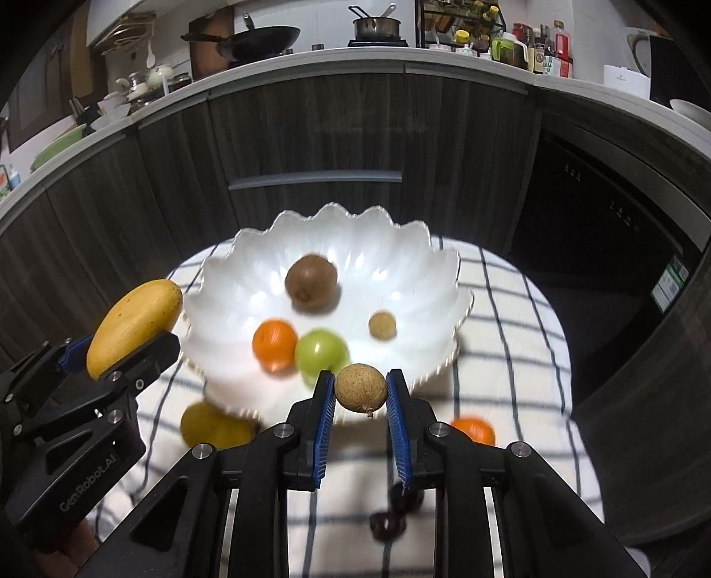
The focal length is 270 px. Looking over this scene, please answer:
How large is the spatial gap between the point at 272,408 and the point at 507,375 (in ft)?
0.744

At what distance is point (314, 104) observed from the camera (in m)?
0.606

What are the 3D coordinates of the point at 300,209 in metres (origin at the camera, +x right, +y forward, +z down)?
(-0.199, 0.867, -0.327)

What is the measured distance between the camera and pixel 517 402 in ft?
0.735

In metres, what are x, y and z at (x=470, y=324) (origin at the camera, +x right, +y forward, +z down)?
(0.126, 0.292, 0.020)

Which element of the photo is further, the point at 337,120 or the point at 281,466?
the point at 337,120

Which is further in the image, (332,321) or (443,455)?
(332,321)

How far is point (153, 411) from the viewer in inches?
8.66

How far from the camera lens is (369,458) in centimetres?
20.4

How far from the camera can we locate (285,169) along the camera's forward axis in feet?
2.508

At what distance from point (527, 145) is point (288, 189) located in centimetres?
77.1

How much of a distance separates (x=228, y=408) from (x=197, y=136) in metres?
0.918

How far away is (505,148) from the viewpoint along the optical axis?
2.057 feet

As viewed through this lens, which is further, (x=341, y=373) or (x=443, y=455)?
(x=341, y=373)

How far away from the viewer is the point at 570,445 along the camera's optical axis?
0.181 metres

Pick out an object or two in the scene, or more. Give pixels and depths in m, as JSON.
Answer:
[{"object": "brown kiwi", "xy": [311, 282], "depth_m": 0.276}, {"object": "small tan round fruit", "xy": [382, 326], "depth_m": 0.264}, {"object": "orange tangerine", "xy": [274, 345], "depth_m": 0.233}, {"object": "green round fruit", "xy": [321, 355], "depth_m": 0.220}, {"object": "white scalloped ceramic bowl", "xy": [249, 249], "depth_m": 0.323}]

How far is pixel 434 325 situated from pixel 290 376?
5.72 inches

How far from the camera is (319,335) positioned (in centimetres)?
22.6
